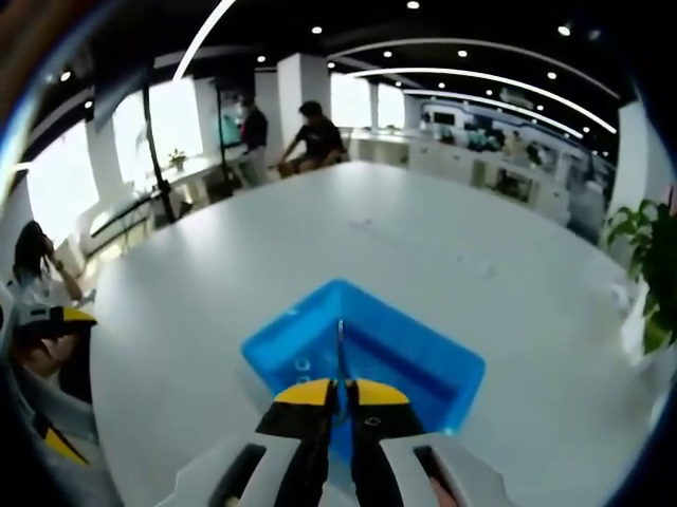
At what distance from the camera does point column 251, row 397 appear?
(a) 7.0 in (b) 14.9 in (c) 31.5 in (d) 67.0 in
(a)
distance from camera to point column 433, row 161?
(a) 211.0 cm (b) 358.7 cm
(a)
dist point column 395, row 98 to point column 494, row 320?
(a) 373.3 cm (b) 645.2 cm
(b)
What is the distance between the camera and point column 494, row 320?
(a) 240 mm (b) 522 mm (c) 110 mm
(a)
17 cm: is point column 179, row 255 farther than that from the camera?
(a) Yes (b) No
(a)
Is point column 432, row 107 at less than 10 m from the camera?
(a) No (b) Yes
(b)
